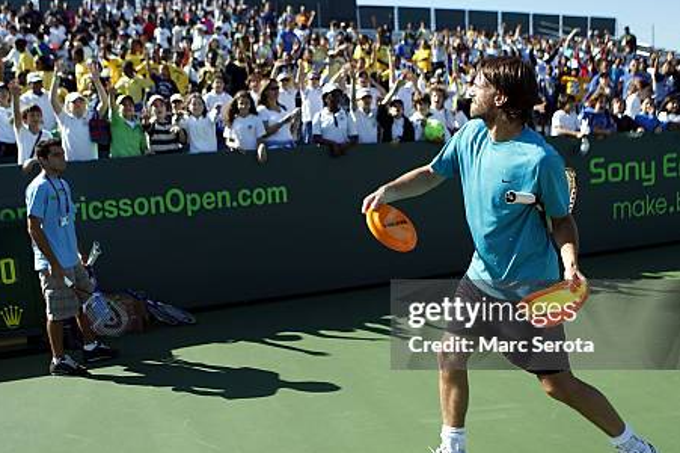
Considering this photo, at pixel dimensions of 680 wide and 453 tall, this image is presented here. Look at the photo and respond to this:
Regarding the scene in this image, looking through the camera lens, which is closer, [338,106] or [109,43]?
[338,106]

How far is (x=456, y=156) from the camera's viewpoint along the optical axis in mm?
3842

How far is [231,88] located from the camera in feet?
46.7

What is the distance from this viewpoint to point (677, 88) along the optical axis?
16.0 metres

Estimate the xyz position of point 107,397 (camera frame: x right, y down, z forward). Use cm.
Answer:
(-173, 127, 547)

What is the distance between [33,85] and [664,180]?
887 cm

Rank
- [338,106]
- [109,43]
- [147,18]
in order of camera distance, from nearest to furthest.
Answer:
[338,106], [109,43], [147,18]

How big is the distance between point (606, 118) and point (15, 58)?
37.3ft

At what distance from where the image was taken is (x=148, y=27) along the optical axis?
20224mm

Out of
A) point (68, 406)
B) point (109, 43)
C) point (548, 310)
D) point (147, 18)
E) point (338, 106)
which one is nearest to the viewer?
point (548, 310)

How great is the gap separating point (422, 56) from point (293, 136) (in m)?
10.8

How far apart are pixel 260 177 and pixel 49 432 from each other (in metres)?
3.98

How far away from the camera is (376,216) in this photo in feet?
12.5

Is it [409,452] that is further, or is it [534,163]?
[409,452]

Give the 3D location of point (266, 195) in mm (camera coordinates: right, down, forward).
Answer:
(-823, -344, 8236)

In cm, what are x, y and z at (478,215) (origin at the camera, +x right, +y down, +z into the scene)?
(67, -5, 363)

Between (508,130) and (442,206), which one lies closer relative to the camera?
(508,130)

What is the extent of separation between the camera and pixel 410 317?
745 centimetres

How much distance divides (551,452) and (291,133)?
6173 millimetres

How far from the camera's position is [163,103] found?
8.85 m

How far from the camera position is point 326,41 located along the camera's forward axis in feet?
69.7

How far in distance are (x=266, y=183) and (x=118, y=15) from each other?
15587 millimetres

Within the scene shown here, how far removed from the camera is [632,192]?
1034 cm
